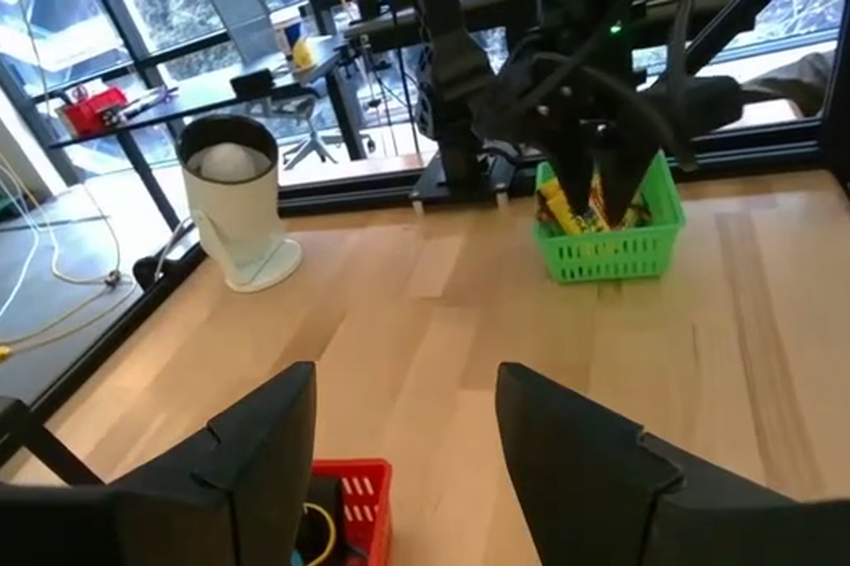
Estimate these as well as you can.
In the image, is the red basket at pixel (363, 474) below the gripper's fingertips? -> yes
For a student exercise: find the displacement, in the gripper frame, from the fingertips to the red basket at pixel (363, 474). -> left by 6 mm, down by 150 mm, forward by 158 mm
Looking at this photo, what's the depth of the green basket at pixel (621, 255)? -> 432 mm
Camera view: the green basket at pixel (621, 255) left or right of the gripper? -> right
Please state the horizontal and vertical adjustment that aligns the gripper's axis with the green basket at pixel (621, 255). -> right by 209 mm, down by 61 mm
